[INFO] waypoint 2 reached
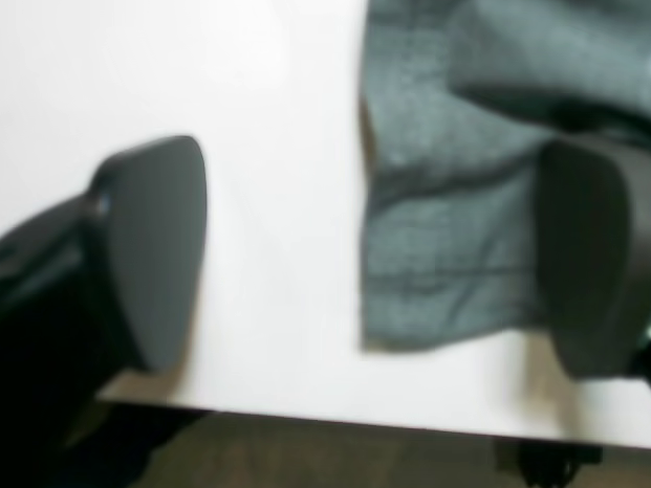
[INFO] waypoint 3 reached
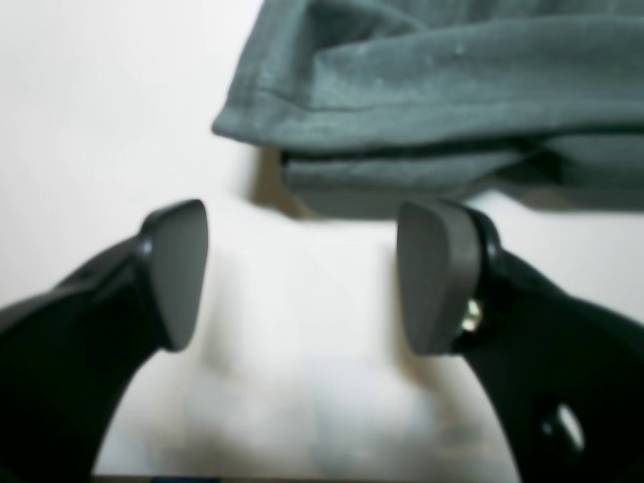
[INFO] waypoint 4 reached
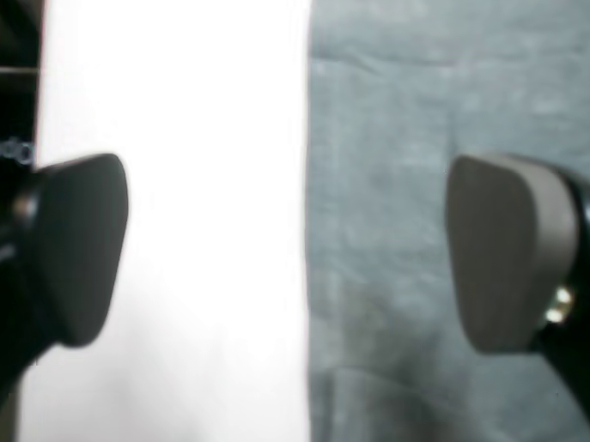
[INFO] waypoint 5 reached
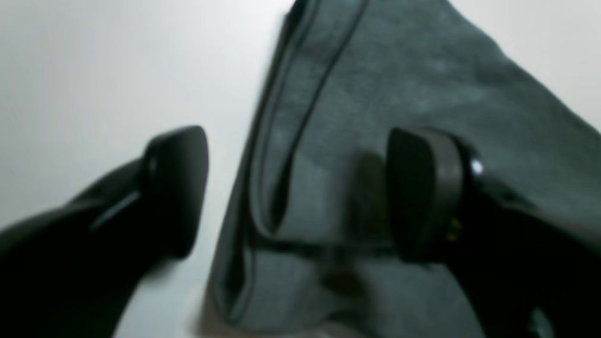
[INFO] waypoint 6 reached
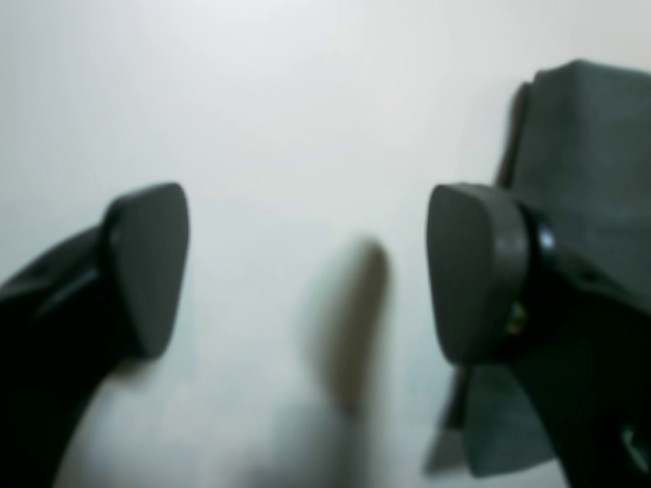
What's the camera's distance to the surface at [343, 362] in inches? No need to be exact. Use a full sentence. The camera sees the surface at [343, 362] at a depth of 6 in.
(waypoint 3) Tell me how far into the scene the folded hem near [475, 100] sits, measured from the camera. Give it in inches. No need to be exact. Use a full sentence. The distance from the camera to the folded hem near [475, 100] is 5 in.
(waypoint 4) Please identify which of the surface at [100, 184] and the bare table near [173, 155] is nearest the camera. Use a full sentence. Of the bare table near [173, 155] and the surface at [100, 184], the one nearer the lens is the surface at [100, 184].
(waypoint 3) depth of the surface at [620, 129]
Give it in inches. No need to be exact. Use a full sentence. The z-distance from the camera to the surface at [620, 129] is 5 in.
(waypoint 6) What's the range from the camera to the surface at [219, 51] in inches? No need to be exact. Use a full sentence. The scene depth at the surface at [219, 51] is 4 in.
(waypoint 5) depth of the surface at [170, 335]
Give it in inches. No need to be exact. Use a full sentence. The surface at [170, 335] sits 5 in from the camera.
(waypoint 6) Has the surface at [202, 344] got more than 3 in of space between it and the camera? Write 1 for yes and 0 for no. 1
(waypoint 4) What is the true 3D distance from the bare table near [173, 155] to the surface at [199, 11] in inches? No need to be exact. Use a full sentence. The estimated distance from the surface at [199, 11] to the bare table near [173, 155] is 3 in.
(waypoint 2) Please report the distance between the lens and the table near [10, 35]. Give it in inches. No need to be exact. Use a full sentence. The camera sees the table near [10, 35] at a depth of 4 in.
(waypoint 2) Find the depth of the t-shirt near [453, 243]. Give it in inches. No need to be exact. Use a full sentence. Measured from the camera, the t-shirt near [453, 243] is 4 in away.
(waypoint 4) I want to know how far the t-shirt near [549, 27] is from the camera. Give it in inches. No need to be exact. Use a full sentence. From where the picture was taken, the t-shirt near [549, 27] is about 8 in away.
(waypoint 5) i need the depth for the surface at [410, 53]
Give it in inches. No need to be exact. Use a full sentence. The z-distance from the camera to the surface at [410, 53] is 5 in.
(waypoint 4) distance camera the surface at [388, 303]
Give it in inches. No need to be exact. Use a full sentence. The surface at [388, 303] lies at roughly 8 in from the camera.
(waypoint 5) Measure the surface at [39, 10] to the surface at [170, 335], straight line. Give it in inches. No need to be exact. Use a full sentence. The distance separating the surface at [39, 10] and the surface at [170, 335] is roughly 5 in.
